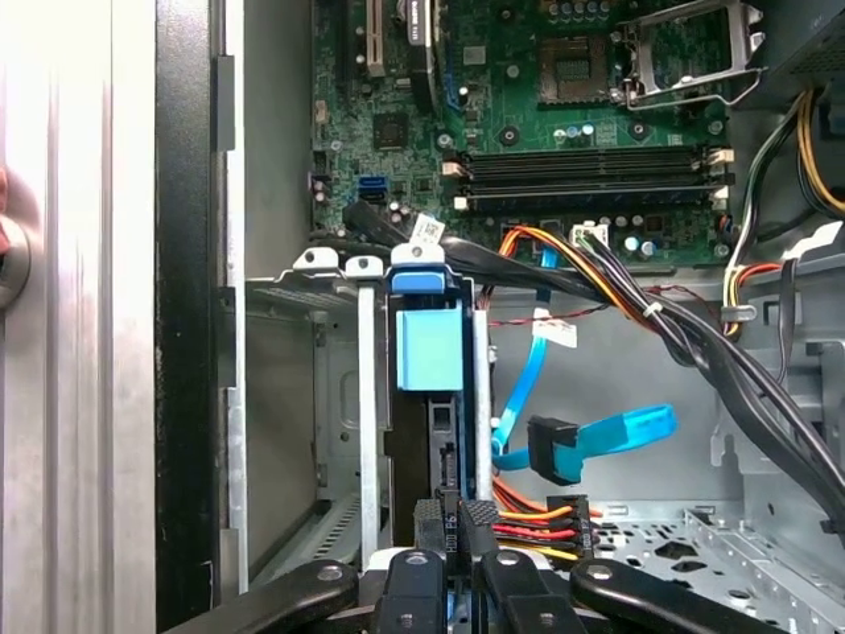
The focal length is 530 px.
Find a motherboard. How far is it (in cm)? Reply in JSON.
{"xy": [479, 115], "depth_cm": 31.3}
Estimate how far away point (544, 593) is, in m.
0.099
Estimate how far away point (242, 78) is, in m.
0.170
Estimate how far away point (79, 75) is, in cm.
36.1
